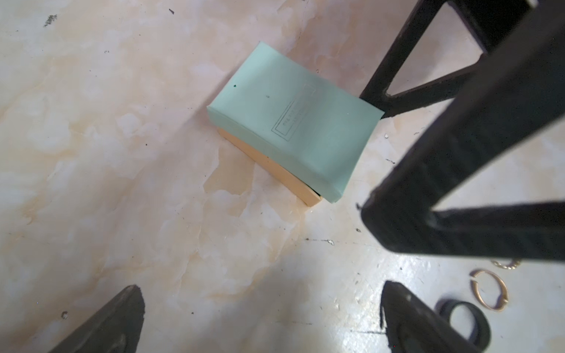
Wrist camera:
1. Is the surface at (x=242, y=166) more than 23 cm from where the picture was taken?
nope
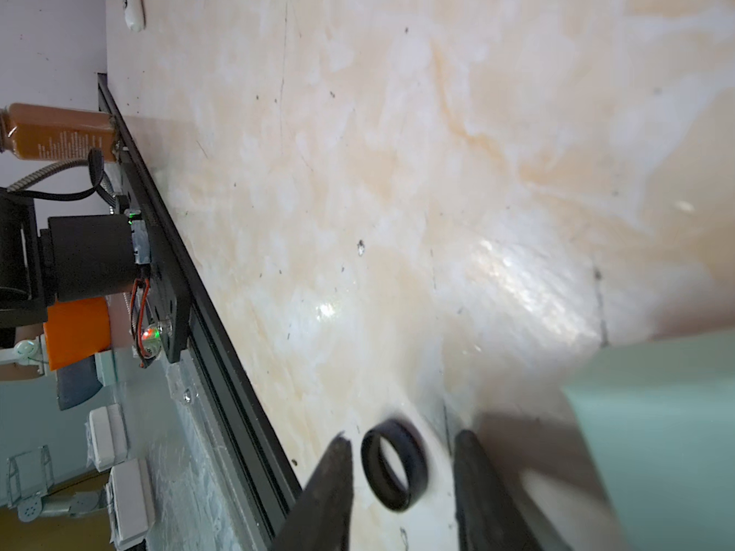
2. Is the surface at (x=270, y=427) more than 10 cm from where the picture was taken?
yep
